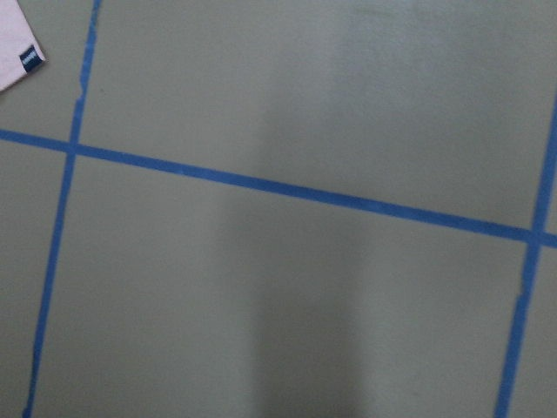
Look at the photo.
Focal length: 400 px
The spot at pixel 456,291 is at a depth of 12.4 inches.
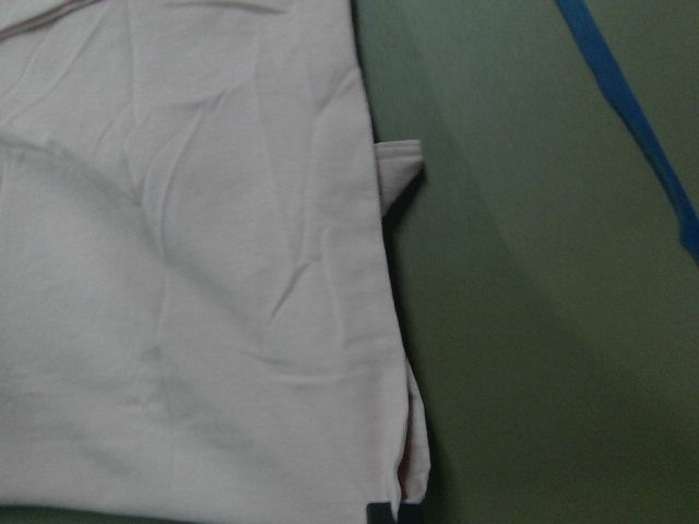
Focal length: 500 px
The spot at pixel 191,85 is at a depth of 9.4 inches.
